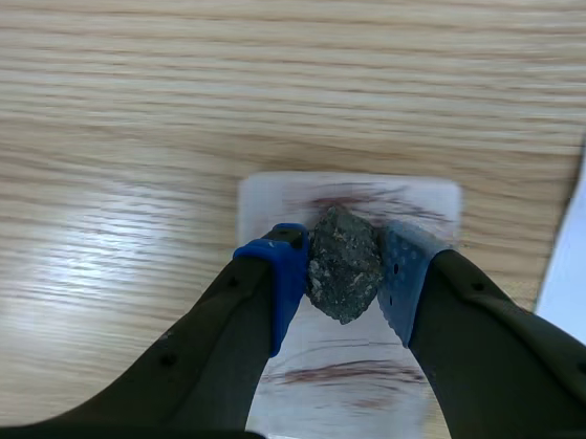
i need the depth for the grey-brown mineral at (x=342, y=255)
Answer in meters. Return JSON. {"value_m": 0.128}
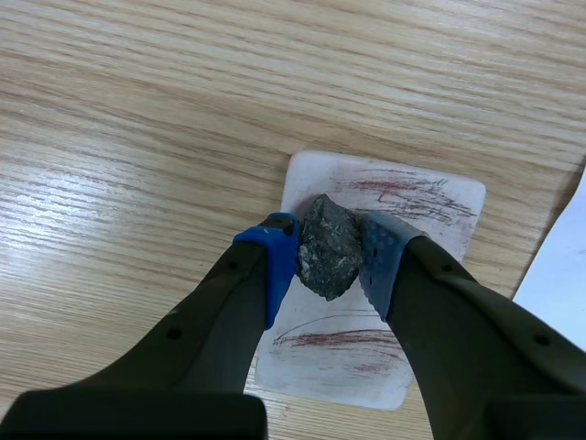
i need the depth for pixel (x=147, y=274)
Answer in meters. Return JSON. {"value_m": 0.150}
